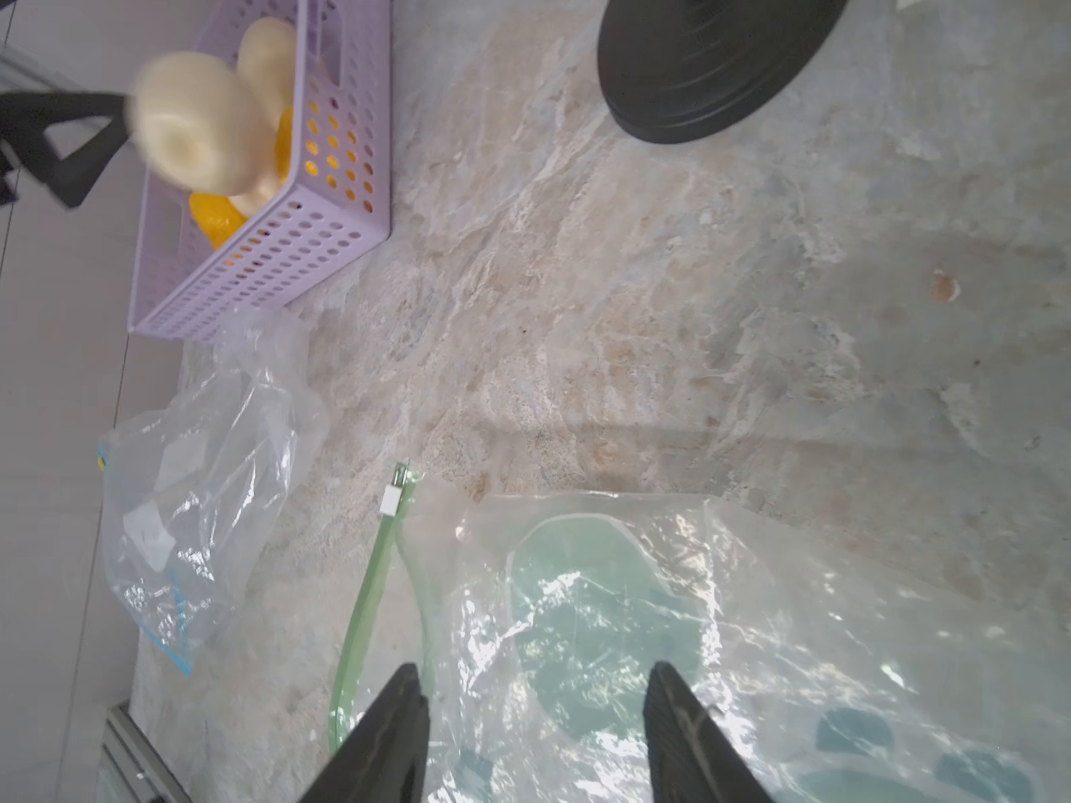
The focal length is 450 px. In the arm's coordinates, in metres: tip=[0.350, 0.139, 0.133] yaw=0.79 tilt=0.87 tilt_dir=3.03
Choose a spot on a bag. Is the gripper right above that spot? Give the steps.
Bag: pixel (606, 624)
Going straight down, the gripper lands at: (703, 598)
Offset right in the image ~ -0.046 m
Offset up in the image ~ -0.016 m
Image right, in the arm's axes = (cos(yaw), sin(yaw)) = (cos(0.79), sin(0.79)) = (0.704, 0.710)
Image up, in the arm's axes = (-sin(yaw), cos(yaw)) = (-0.710, 0.704)
Move = offset right * image right + offset up * image up = -0.046 * (0.704, 0.710) + (-0.016) * (-0.710, 0.704) = (-0.021, -0.044) m
Goal = tip + move = (0.350, 0.139) + (-0.021, -0.044) = (0.329, 0.095) m
Distance to move = sqrt((-0.021)**2 + (-0.044)**2) = 0.049 m
Lined up (within 0.02 m)? 0.049 >= 0.02, so no
